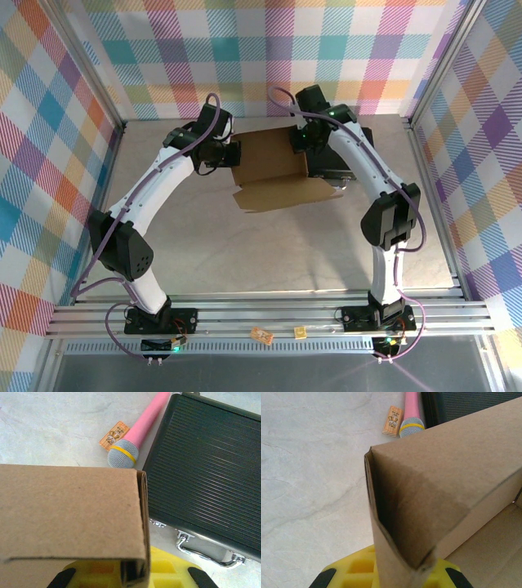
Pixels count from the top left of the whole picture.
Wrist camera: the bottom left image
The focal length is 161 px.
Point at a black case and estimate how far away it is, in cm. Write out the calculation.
Pixel: (204, 473)
Edge pixels: (195, 536), (236, 407)
Apparent span = sqrt((236 - 195)^2 + (536 - 407)^2) = 135 px
Real span ≈ 19.9 cm
Depth = focal length * real span / apparent span = 161 * 19.9 / 135 = 23.7 cm
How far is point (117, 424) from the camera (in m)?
0.30
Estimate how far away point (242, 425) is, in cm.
23.4
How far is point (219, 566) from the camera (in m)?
0.28
